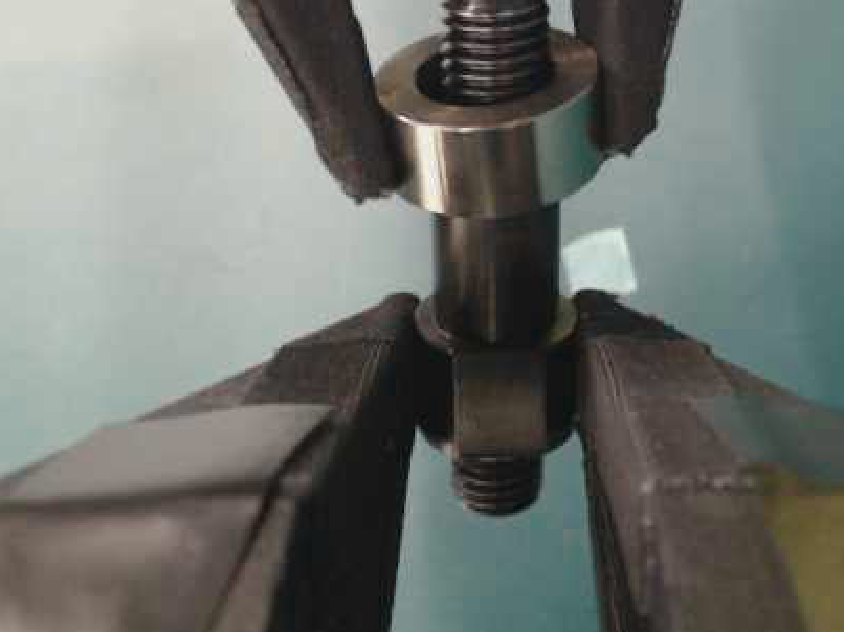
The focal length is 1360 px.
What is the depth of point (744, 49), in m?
0.252
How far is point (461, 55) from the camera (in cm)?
13.2
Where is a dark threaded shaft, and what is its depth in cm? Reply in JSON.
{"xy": [495, 51], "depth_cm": 13.0}
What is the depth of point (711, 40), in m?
0.254
